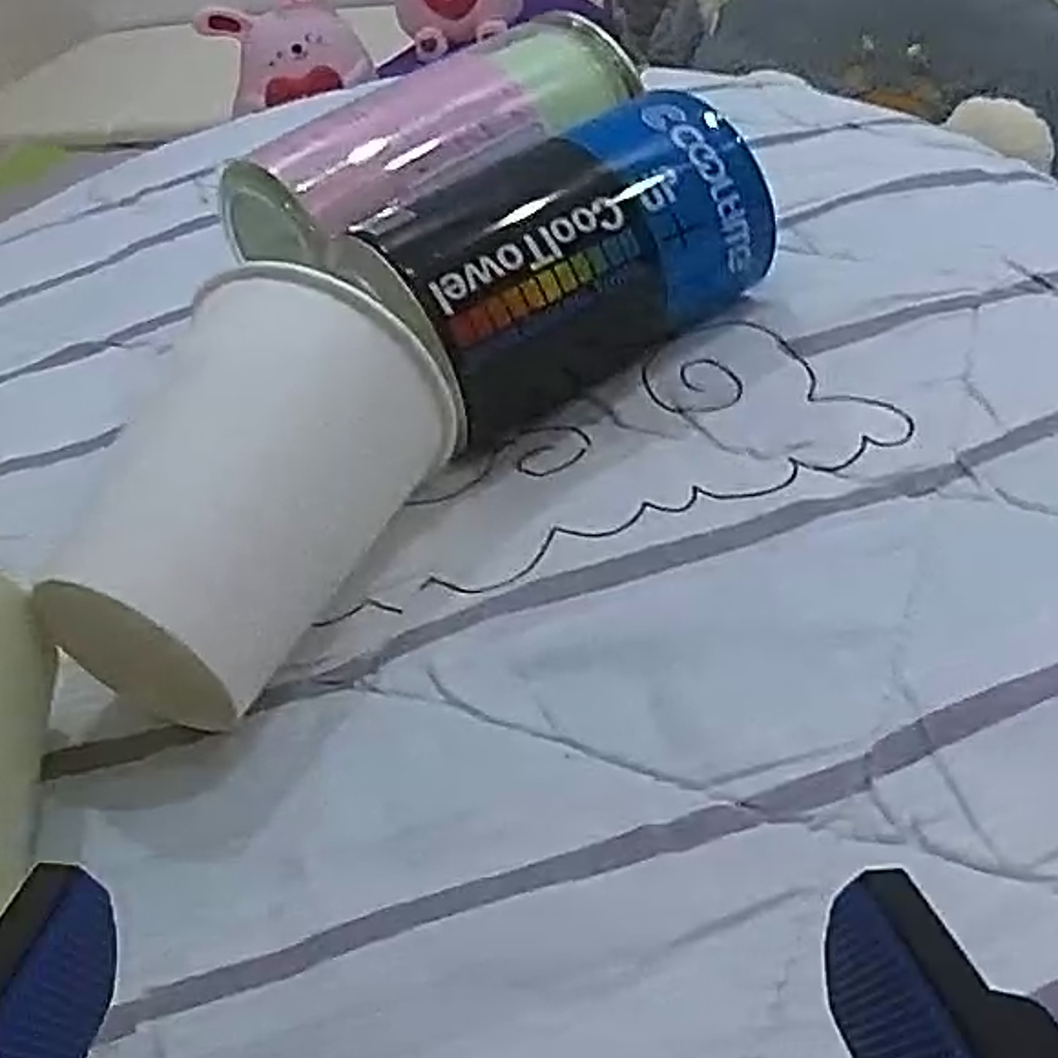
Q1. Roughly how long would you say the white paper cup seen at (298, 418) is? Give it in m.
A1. 0.101 meters

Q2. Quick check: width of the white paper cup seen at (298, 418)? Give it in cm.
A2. 5.7 centimeters

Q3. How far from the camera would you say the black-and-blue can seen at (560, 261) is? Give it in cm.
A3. 25.9 centimeters

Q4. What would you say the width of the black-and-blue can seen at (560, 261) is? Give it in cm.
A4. 6.3 centimeters

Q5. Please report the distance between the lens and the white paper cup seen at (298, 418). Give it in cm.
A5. 22.9 centimeters

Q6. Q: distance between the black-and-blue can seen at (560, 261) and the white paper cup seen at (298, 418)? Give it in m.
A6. 0.077 meters

